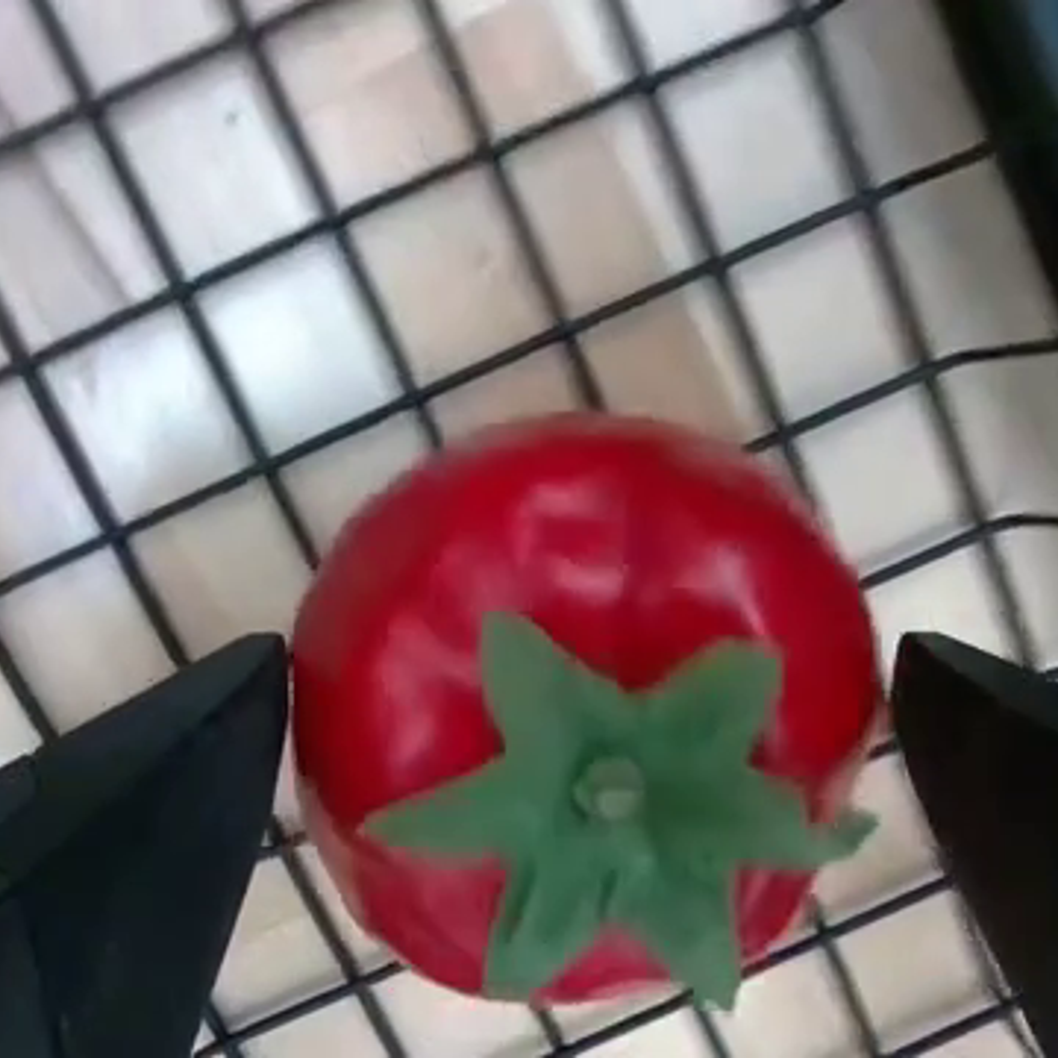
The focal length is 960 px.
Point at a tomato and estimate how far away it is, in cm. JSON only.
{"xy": [592, 692], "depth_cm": 9.0}
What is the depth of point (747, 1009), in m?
0.169
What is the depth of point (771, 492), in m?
0.101
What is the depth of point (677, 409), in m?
0.150
